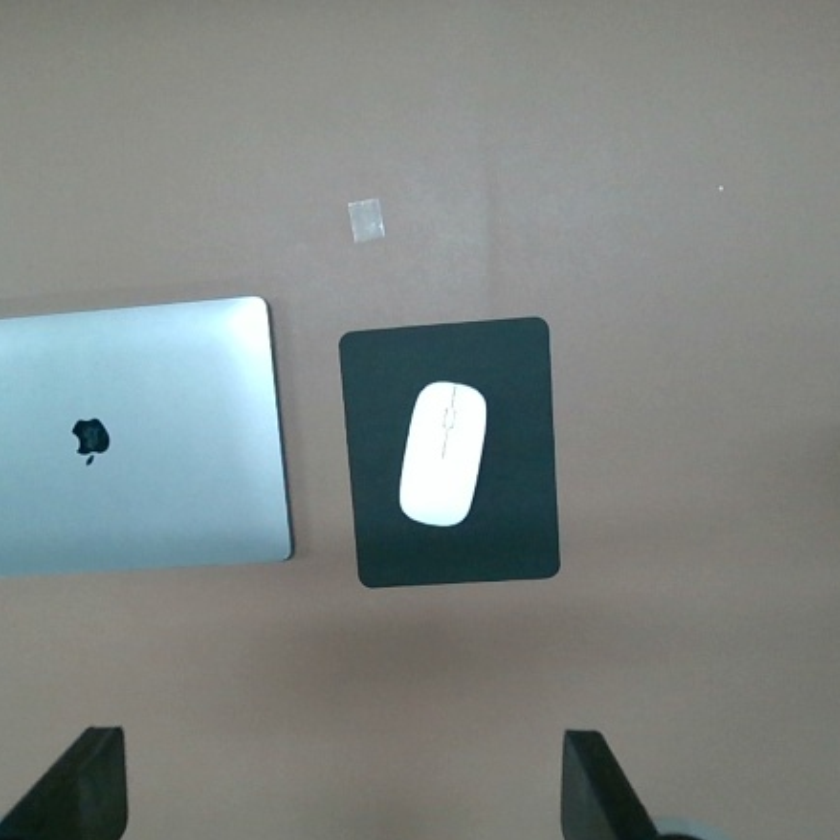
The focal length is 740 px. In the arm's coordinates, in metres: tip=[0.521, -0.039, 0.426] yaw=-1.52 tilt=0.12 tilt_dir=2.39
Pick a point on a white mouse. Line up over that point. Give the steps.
White mouse: pixel (444, 448)
Going straight down, the gripper lands at: (425, 453)
Gap right in the picture ≈ 0.015 m
Gap up in the picture ≈ 0.003 m
Picture right, in the arm's axes = (cos(yaw), sin(yaw)) = (cos(-1.52), sin(-1.52)) = (0.051, -0.999)
Picture up, in the arm's axes = (-sin(yaw), cos(yaw)) = (0.999, 0.051)
Move = gap right × picture right + gap up × picture up = 0.015 × (0.051, -0.999) + 0.003 × (0.999, 0.051) = (0.004, -0.015) m
Target = tip + move = (0.521, -0.039) + (0.004, -0.015) = (0.525, -0.054) m
Length of the move = √(0.004² + (-0.015)²) = 0.016 m
Lined up already (within 0.02 m)? 0.016 < 0.02, so yes
